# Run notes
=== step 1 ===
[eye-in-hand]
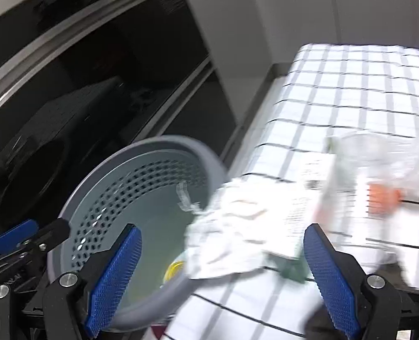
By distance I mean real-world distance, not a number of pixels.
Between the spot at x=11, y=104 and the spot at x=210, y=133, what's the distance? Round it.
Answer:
roughly 0.58 metres
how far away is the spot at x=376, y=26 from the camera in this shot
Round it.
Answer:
roughly 0.77 metres
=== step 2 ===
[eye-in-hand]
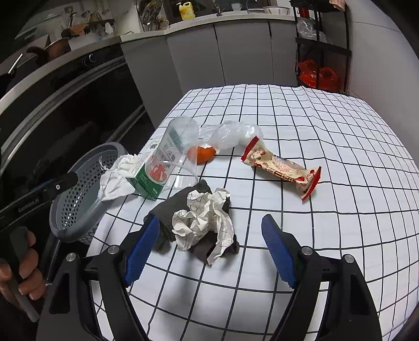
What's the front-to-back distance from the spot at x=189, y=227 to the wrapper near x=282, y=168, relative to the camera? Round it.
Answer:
roughly 0.06 metres
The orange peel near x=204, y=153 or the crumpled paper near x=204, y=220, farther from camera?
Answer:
the orange peel
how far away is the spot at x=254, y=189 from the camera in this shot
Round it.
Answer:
roughly 0.21 metres
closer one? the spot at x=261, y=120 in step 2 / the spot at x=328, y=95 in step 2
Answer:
the spot at x=261, y=120 in step 2
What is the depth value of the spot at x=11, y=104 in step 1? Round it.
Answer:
roughly 0.30 metres
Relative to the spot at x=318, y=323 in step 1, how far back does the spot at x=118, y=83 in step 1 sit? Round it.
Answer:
roughly 0.34 metres
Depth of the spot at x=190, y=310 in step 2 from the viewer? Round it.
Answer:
roughly 0.12 metres
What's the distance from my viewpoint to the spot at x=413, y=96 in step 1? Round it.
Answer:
roughly 0.26 metres
